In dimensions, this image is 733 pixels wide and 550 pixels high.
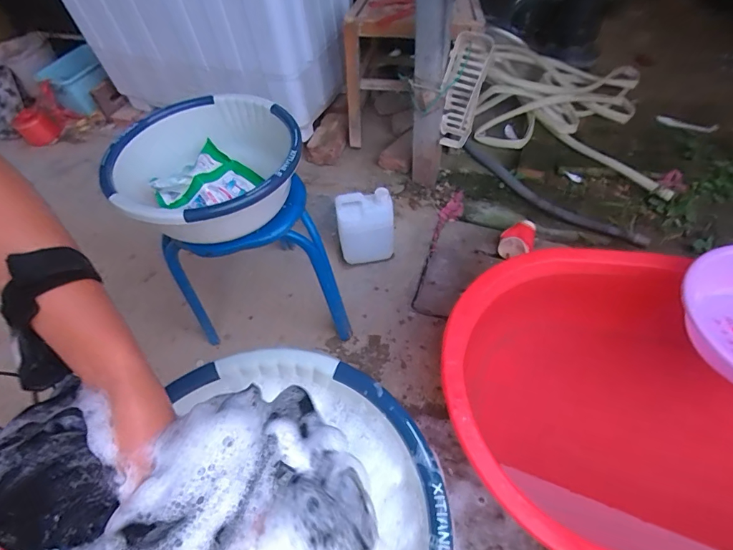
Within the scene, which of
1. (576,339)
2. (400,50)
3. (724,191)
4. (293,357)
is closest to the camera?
(293,357)

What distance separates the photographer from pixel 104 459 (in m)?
0.269

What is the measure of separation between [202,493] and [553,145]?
4.927 feet

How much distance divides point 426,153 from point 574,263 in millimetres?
582

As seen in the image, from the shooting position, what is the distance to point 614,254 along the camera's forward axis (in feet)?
3.037

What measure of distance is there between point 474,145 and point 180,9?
3.422 feet

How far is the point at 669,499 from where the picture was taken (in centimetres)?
87.2

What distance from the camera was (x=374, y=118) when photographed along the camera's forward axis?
1.624 metres

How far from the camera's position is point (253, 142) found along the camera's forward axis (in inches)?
34.68

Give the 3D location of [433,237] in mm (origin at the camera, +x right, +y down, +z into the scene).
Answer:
(212, -119, 1306)

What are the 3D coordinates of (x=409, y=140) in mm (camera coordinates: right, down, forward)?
(144, -453, 1391)

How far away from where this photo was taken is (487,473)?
26.72 inches

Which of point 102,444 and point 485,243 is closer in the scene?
point 102,444

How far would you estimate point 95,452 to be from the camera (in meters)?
0.270

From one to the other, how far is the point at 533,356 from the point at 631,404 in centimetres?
23.9

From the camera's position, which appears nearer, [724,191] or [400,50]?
[724,191]

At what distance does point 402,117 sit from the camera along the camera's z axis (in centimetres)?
151.5

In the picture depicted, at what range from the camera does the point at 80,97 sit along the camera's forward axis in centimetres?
176.1

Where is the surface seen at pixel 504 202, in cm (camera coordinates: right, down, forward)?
(44.8, -23.6, 134.0)

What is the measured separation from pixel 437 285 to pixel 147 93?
1.360 meters

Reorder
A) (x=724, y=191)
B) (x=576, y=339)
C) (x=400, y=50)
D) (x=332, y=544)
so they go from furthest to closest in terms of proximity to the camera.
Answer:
1. (x=400, y=50)
2. (x=724, y=191)
3. (x=576, y=339)
4. (x=332, y=544)

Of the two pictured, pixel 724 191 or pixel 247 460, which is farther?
pixel 724 191

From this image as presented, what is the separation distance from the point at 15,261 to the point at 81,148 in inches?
75.55
